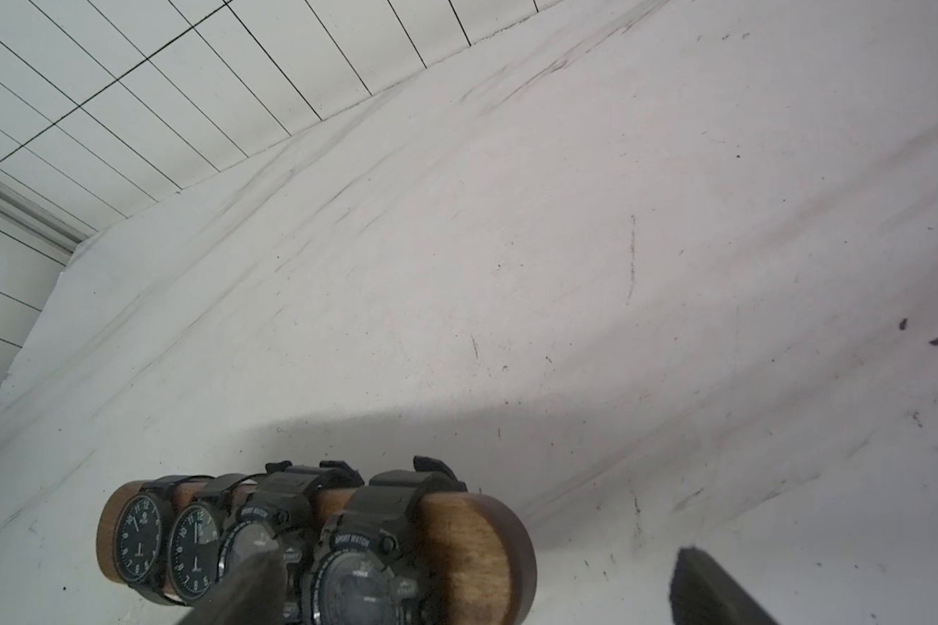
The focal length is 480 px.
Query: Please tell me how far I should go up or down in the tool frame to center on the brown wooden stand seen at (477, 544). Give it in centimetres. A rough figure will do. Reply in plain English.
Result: It's 6 centimeters down.
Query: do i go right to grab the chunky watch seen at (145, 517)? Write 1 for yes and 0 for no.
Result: 0
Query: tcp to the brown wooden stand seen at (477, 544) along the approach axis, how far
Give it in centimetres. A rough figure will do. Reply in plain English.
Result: The brown wooden stand: 6 centimeters.
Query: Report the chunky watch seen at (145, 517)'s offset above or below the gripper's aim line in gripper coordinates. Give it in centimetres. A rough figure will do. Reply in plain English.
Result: Shift 12 centimeters down.
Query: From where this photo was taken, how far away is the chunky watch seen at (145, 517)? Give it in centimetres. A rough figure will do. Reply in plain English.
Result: Approximately 25 centimeters.
